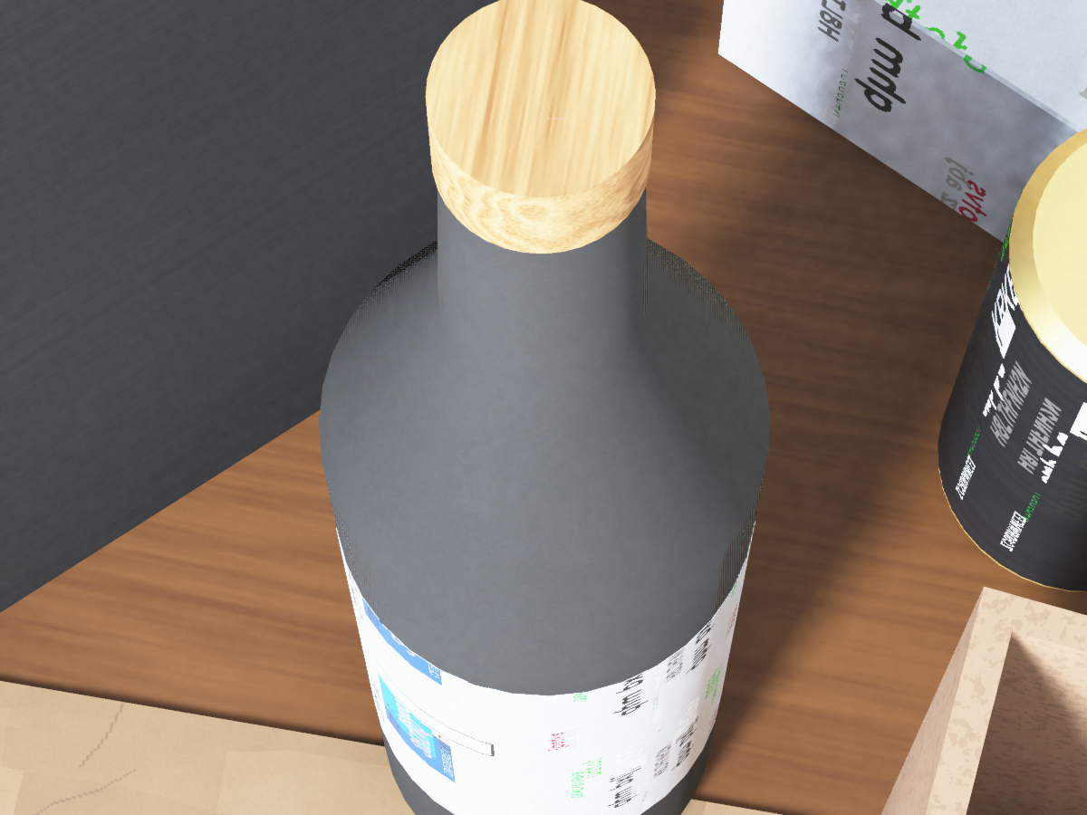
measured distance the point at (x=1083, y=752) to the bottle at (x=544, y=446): 6 inches
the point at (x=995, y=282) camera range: 23 inches
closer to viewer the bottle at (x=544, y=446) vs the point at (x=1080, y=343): the bottle at (x=544, y=446)
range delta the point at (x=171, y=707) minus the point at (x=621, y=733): 5 inches
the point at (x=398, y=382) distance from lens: 17 inches
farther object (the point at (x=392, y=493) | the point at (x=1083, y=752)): the point at (x=1083, y=752)
